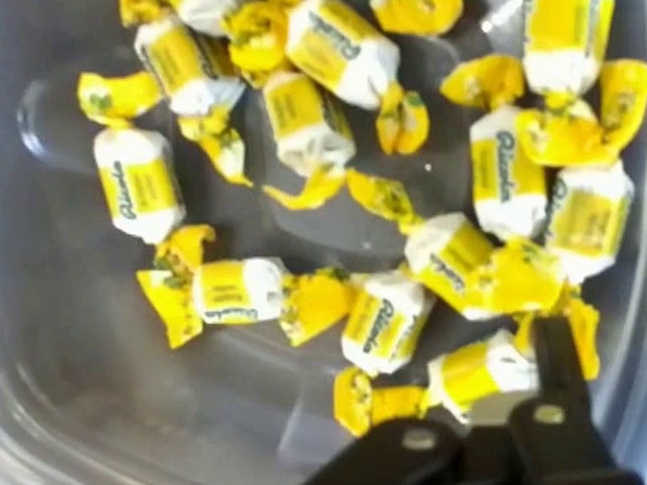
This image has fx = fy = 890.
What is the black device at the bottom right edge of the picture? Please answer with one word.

Gripper

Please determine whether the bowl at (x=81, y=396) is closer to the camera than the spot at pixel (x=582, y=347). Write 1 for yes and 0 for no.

0

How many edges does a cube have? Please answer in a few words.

Twelve edges.

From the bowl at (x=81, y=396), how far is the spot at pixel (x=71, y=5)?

94 mm.

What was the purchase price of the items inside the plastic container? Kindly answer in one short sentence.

The price cannot be determined from the photo.

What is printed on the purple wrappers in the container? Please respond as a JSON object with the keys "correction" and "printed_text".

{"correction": "The wrappers are yellow and white, not purple.", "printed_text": "Ricola"}

